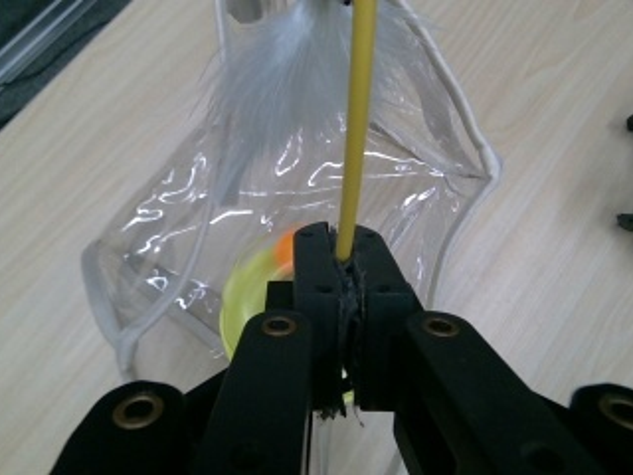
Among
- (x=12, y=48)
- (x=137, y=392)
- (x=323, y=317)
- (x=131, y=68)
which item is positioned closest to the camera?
(x=137, y=392)

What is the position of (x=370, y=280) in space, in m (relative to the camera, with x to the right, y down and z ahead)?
(0.011, 0.009, 0.091)

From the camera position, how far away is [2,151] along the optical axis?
366mm

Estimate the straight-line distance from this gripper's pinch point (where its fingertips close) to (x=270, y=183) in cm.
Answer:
27.2

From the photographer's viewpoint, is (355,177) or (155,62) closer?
(355,177)

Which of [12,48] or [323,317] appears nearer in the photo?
[323,317]

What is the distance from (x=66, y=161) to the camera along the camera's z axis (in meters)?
0.369

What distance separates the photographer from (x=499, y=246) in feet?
1.274

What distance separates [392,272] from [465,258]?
0.310m

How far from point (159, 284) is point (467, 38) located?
0.371m

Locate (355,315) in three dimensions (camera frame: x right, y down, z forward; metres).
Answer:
(0.008, 0.016, 0.090)

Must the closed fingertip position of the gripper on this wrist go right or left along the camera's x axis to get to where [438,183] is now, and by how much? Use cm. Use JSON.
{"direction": "right", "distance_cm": 10.4}

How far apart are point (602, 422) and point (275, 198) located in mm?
331

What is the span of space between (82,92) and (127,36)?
0.225 feet

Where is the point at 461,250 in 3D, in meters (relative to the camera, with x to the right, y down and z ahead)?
(0.127, 0.011, 0.384)

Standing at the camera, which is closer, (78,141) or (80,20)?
(78,141)

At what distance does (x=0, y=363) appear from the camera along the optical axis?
1.097ft

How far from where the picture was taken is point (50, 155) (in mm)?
368

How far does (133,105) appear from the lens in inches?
15.08

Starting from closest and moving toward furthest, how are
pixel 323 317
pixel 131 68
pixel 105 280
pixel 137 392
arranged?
pixel 137 392, pixel 323 317, pixel 105 280, pixel 131 68

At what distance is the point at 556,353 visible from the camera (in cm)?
37.4

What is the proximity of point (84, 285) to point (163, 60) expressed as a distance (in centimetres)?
21.7

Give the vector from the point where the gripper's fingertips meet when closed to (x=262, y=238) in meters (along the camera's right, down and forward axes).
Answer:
(-0.051, -0.007, 0.255)

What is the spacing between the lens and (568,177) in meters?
0.409

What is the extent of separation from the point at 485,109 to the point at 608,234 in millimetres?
159

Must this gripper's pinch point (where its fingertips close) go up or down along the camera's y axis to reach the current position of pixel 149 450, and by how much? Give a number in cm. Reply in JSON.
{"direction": "down", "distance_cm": 1.8}

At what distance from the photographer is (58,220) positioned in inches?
14.11
